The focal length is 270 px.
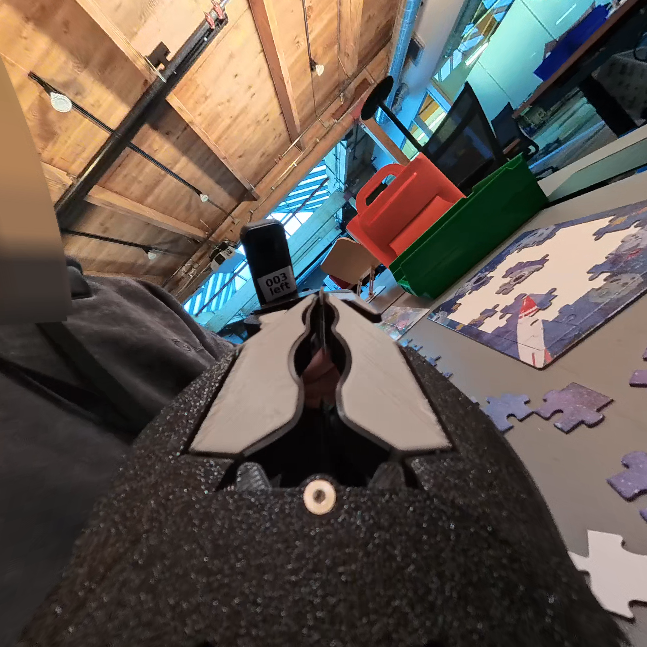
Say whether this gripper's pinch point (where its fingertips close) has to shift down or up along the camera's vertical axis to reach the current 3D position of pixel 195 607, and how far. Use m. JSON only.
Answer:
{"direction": "down", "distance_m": 0.056}

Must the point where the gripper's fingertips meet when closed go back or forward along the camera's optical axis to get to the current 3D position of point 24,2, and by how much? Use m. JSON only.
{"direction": "forward", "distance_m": 1.552}

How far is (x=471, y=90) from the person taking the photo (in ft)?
3.655

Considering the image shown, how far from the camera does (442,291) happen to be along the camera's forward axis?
55.8 centimetres

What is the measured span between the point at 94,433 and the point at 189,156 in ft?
14.571

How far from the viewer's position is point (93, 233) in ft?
11.258

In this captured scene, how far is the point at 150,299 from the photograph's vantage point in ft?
1.187

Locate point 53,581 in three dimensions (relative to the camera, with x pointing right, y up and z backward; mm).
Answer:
(-141, -134, -141)

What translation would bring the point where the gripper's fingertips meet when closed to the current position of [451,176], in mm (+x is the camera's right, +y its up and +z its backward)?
(638, 717, -1200)

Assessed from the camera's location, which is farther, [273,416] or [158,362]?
[158,362]

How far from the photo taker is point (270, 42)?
302.0cm

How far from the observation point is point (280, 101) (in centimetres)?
402.5

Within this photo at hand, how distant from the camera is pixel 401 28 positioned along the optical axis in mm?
3567

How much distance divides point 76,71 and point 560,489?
11.587 ft

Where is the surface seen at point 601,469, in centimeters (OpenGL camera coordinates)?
(13.8, -7.3, -13.5)

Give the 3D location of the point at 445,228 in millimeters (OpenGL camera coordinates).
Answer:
(235, 182, -523)

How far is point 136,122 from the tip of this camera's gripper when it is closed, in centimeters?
315.3

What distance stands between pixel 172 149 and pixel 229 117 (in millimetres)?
901

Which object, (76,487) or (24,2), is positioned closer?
(76,487)

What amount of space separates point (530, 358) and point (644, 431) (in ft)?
0.330

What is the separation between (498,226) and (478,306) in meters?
0.235

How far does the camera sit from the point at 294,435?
71 mm

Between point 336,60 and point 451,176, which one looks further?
point 336,60

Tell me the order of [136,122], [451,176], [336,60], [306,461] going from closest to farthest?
[306,461] < [451,176] < [136,122] < [336,60]

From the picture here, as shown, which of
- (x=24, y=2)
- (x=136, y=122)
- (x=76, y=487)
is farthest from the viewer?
(x=136, y=122)

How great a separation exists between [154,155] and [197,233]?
62.06 inches

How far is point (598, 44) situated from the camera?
54.04 inches
